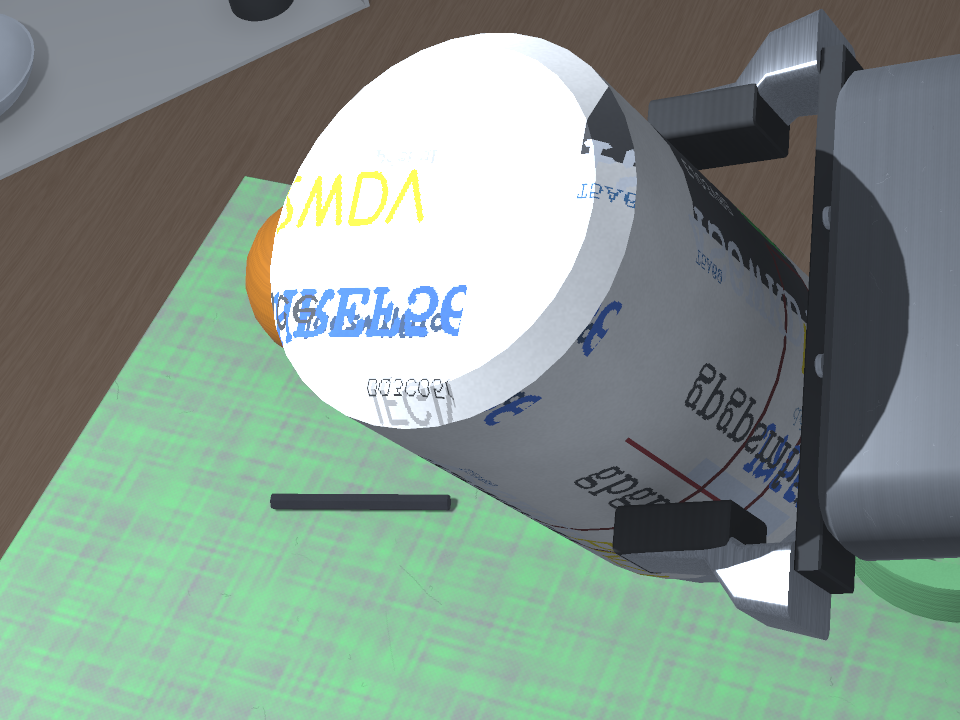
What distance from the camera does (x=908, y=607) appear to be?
2.748 feet

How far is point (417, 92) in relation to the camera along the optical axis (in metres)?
0.431

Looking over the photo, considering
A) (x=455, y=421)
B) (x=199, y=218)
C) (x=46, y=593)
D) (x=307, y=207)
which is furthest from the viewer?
(x=199, y=218)

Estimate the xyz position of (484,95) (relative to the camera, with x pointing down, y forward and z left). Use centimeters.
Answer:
(-5.5, 42.2, -0.1)

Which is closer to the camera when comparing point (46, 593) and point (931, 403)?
point (931, 403)

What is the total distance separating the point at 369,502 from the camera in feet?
2.992

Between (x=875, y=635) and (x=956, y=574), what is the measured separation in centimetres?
4.3

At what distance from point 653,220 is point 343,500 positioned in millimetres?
524

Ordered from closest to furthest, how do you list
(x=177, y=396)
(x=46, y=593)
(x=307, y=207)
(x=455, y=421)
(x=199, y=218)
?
(x=455, y=421), (x=307, y=207), (x=46, y=593), (x=177, y=396), (x=199, y=218)

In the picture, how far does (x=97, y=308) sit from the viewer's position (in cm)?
207.2

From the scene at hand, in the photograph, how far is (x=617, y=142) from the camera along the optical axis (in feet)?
1.328

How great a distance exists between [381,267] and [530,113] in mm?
44

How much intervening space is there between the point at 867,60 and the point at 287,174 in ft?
2.036

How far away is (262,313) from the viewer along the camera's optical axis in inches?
37.06

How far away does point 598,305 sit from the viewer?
0.396 metres

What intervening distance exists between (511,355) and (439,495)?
0.515 m

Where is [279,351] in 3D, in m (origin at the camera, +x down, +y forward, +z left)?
(-0.004, 0.987, 0.097)

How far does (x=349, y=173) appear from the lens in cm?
43.3

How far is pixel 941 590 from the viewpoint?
81.9cm

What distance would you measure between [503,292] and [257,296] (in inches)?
21.57

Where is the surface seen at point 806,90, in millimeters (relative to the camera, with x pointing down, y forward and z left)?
(-62, 467, -75)
